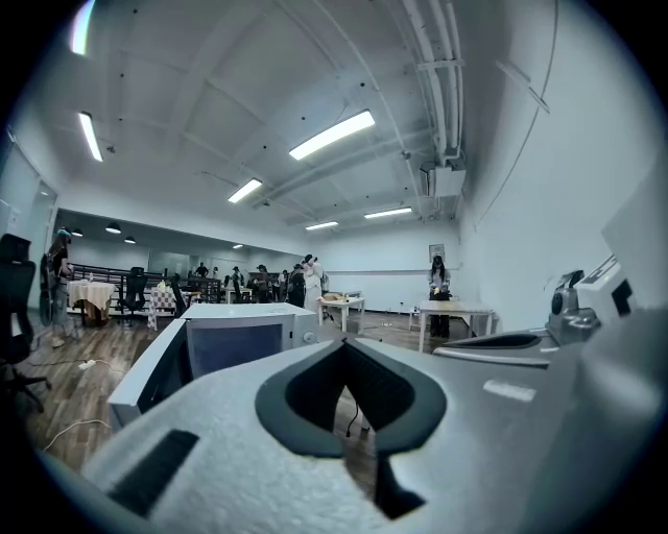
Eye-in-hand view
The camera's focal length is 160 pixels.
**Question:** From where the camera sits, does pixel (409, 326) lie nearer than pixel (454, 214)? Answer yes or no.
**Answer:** yes

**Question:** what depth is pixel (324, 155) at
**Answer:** 2.82 m

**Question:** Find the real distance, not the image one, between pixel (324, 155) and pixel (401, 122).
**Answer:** 1.59 m

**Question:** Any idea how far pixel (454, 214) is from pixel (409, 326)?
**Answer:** 3.67 m

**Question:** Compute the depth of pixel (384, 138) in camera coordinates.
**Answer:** 2.26 m

